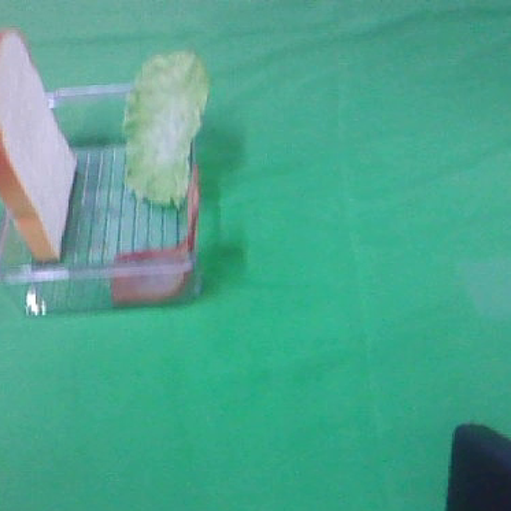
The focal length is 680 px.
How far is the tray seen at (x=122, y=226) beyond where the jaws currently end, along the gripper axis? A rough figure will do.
40 cm forward.
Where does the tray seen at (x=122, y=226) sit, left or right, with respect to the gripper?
I'd say left.
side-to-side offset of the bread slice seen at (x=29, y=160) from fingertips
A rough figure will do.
My estimate is 11 cm left.
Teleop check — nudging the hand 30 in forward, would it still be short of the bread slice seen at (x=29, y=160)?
no
